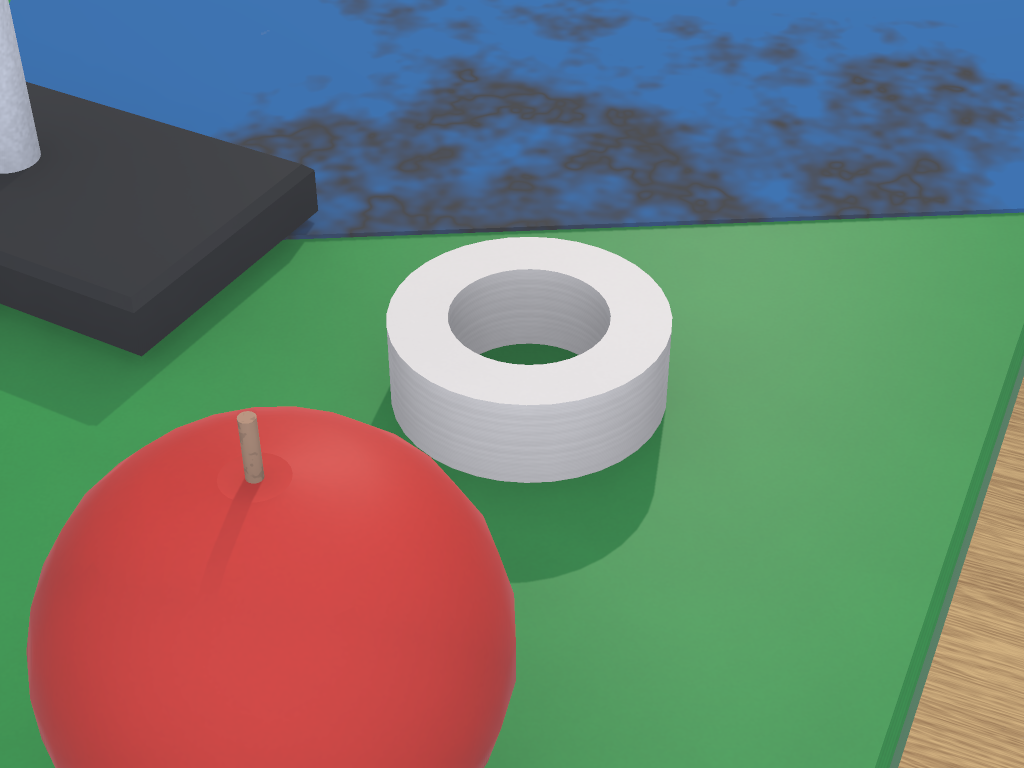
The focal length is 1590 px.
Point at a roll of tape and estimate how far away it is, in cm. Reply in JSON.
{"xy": [529, 402], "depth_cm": 29.1}
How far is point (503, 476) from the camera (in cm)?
30.2
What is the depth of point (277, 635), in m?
0.196
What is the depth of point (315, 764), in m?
0.197
